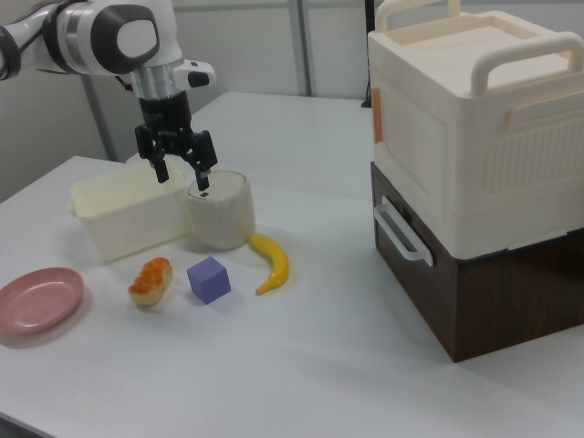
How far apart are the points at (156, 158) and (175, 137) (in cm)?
7.1
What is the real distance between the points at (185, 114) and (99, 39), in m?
0.198
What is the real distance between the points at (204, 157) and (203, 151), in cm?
1.0
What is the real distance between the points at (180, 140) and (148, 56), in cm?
15.7
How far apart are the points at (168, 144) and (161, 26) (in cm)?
19.4
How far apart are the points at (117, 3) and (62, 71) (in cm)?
13.6
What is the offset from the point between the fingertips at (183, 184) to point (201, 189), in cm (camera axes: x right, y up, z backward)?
3.6, -1.0, 3.4
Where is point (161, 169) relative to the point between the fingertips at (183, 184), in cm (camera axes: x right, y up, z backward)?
-4.1, 2.8, -0.7
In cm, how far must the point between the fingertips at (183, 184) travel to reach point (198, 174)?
5.9
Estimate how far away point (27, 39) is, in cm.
75.0
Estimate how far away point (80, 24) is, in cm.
72.0
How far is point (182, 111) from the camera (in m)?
0.878
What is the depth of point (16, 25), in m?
0.744
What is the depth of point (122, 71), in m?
0.761
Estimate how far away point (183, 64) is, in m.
0.851
